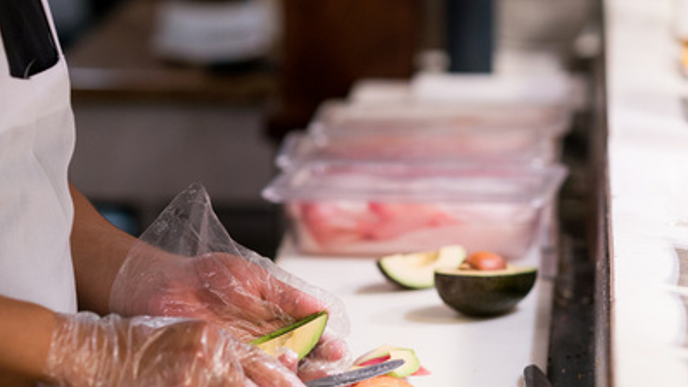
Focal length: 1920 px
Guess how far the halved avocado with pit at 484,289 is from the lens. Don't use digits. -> One hundred eighty-two centimetres
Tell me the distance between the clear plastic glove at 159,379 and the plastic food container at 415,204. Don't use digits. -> Fifty-eight centimetres
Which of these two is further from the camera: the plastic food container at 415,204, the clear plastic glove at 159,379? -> The plastic food container
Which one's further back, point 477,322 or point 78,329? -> Point 477,322
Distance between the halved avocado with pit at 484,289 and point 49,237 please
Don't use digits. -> Forty-four centimetres
